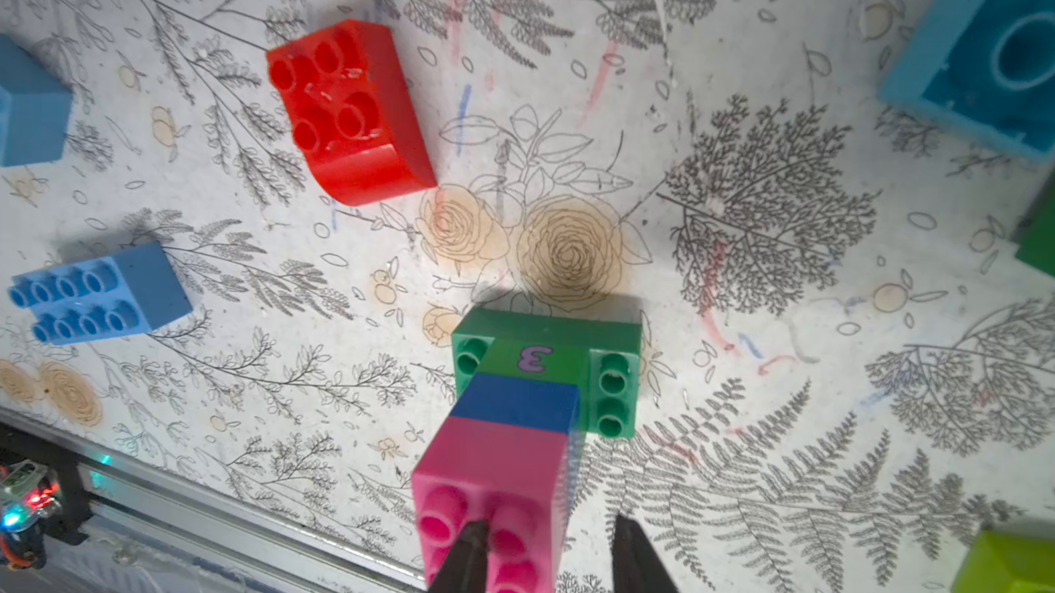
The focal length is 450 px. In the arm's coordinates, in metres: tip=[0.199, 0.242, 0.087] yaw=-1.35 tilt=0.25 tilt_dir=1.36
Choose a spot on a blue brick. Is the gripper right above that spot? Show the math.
Blue brick: at (514, 404)
Spot straight below the gripper: (551, 544)
Gap right in the image: about -0.015 m
Gap up in the image: about 0.014 m
Image right, in the arm's axes = (cos(yaw), sin(yaw)) = (cos(-1.35), sin(-1.35)) = (0.219, -0.976)
Image up, in the arm's axes = (-sin(yaw), cos(yaw)) = (0.976, 0.219)
Move = gap right * image right + gap up * image up = -0.015 * (0.219, -0.976) + 0.014 * (0.976, 0.219) = (0.010, 0.018) m
Goal = tip + move = (0.199, 0.242) + (0.010, 0.018) = (0.209, 0.260) m
Length of the move = sqrt(0.010^2 + 0.018^2) = 0.021 m
Lined up (within 0.02 m)? 0.021 >= 0.02, so no
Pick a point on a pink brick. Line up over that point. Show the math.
Pink brick: at (490, 477)
Spot straight below the gripper: (551, 544)
Gap right in the image: about -0.013 m
Gap up in the image: about 0.013 m
Image right, in the arm's axes = (cos(yaw), sin(yaw)) = (cos(-1.35), sin(-1.35)) = (0.219, -0.976)
Image up, in the arm's axes = (-sin(yaw), cos(yaw)) = (0.976, 0.219)
Move = gap right * image right + gap up * image up = -0.013 * (0.219, -0.976) + 0.013 * (0.976, 0.219) = (0.010, 0.016) m
Goal = tip + move = (0.199, 0.242) + (0.010, 0.016) = (0.209, 0.258) m
Length of the move = sqrt(0.010^2 + 0.016^2) = 0.019 m
Lined up before the move (within 0.02 m)? 0.019 < 0.02, so yes
